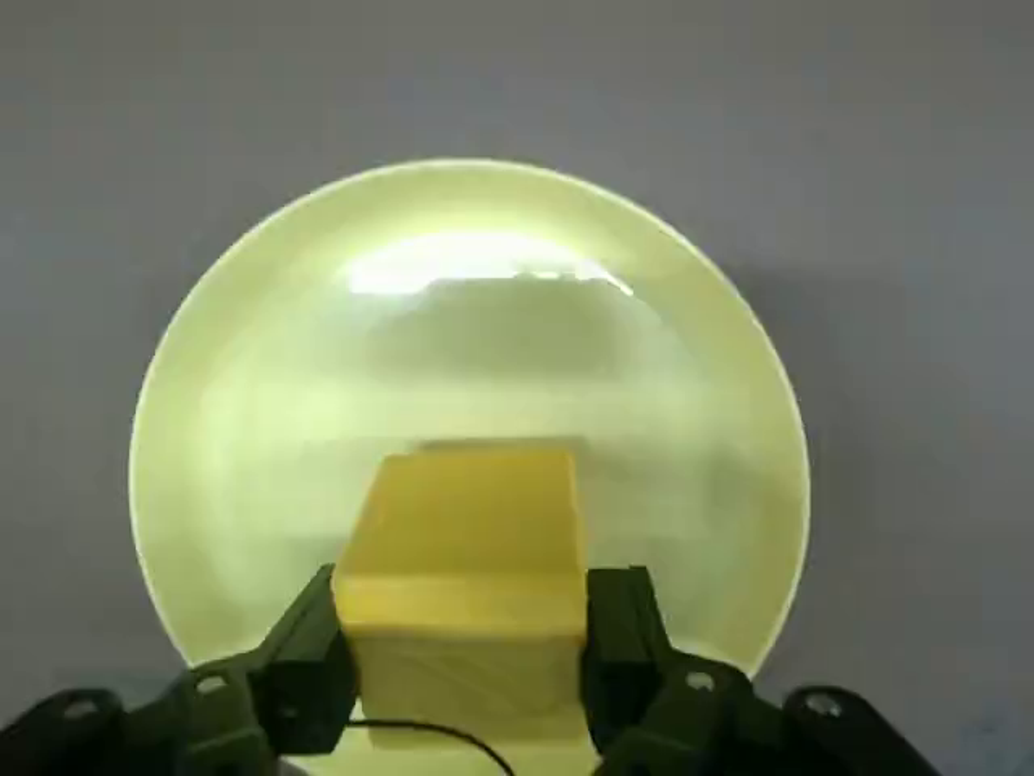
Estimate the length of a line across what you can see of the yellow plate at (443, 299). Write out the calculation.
Real size ≈ 17.6 cm
Edges: (137, 407), (798, 419)
Size in pixels = √((798 − 137)² + (419 − 407)²) = 661 px
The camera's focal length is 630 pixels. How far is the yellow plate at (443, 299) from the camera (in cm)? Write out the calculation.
Depth = focal length × real size / size in pixels = 630 × 17.6 / 661 = 16.8 cm
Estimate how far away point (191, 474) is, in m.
0.175
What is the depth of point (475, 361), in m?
0.175
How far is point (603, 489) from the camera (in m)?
0.181
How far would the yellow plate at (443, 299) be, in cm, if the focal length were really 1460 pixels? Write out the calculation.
Depth = focal length × real size / size in pixels = 1460 × 17.6 / 661 = 38.9 cm
